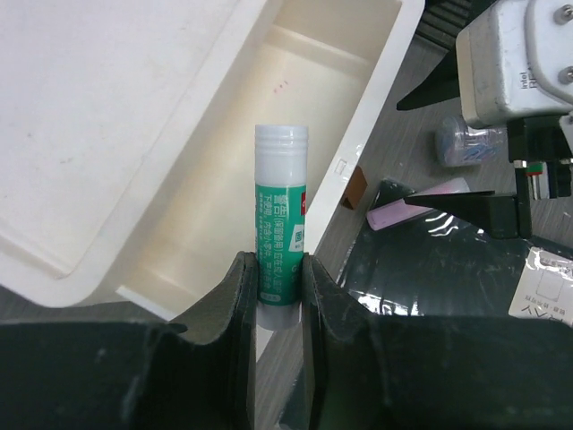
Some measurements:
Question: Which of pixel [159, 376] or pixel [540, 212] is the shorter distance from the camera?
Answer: Pixel [159, 376].

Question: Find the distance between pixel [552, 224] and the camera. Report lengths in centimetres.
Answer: 40 centimeters.

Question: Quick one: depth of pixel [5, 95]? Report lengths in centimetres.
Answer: 21 centimeters.

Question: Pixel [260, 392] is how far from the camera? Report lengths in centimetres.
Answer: 39 centimeters.

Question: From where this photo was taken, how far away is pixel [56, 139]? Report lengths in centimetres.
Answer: 20 centimeters.

